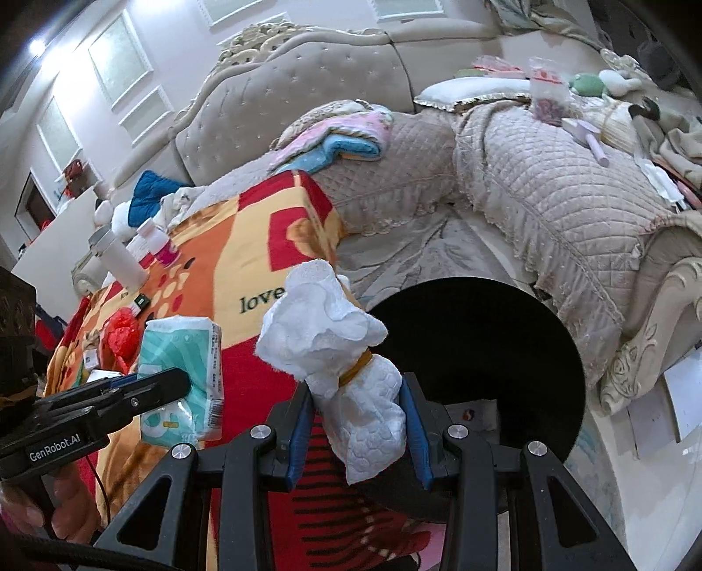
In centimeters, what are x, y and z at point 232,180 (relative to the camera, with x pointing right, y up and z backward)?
(-59.6, 64.8, -112.6)

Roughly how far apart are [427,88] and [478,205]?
2.888ft

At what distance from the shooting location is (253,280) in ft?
0.960

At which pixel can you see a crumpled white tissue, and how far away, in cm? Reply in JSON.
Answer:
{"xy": [346, 351], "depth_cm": 9.4}

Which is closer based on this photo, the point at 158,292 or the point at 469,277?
the point at 469,277

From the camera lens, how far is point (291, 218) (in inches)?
14.72

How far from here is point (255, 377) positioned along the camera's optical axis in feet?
0.684

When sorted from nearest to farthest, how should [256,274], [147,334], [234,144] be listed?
[147,334]
[256,274]
[234,144]

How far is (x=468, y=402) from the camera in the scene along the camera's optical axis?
0.333m

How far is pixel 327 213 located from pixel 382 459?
1.848ft

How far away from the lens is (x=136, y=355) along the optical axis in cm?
30.0

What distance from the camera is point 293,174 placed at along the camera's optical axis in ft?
1.688

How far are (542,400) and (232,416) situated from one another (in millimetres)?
270

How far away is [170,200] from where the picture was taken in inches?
46.03

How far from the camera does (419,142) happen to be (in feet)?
2.881

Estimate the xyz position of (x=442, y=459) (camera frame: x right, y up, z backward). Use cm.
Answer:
(2.7, -4.4, -6.9)

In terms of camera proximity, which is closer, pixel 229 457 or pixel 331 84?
pixel 229 457

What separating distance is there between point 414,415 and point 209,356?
121mm
